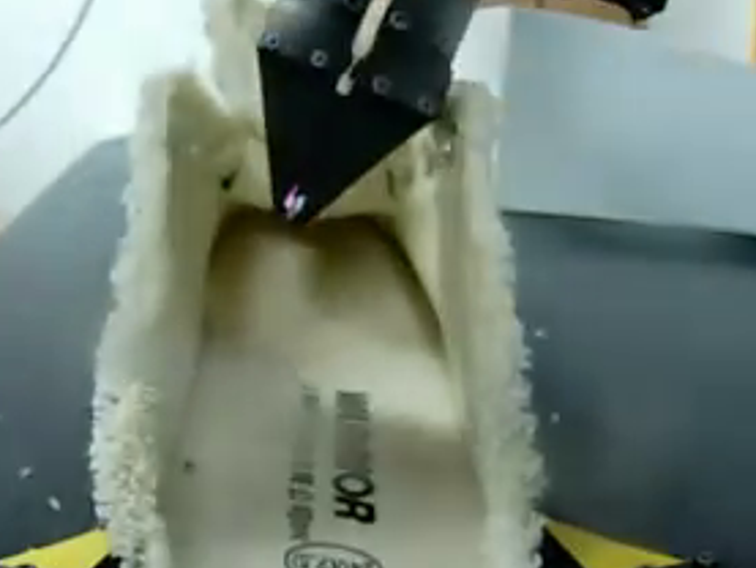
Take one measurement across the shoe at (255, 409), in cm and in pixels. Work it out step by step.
Physical span ≈ 7.2 cm
Endpoints: (96, 409), (528, 409)
Span in pixels = 528 - 96 = 432 px
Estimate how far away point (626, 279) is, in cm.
28.9
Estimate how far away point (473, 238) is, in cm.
10.9
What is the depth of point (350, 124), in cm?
12.6
